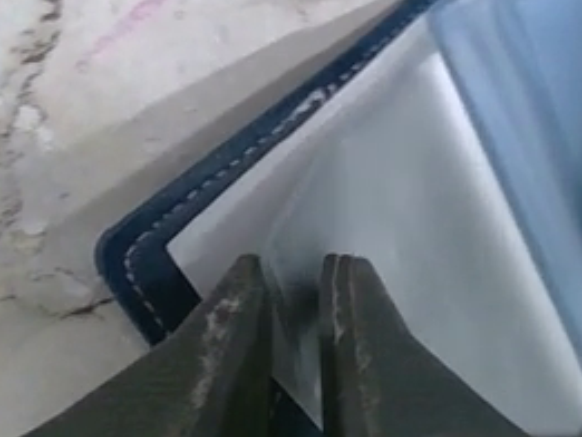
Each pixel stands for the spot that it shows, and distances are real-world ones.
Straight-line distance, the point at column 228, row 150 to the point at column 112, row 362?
4.3 centimeters.
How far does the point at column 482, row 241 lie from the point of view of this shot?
18.9 centimeters.
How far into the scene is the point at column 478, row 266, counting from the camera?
19.0 centimeters.
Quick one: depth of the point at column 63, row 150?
16.3 centimeters.
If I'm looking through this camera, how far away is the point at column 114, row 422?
8.5 centimeters.
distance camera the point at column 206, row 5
16.4 centimeters.
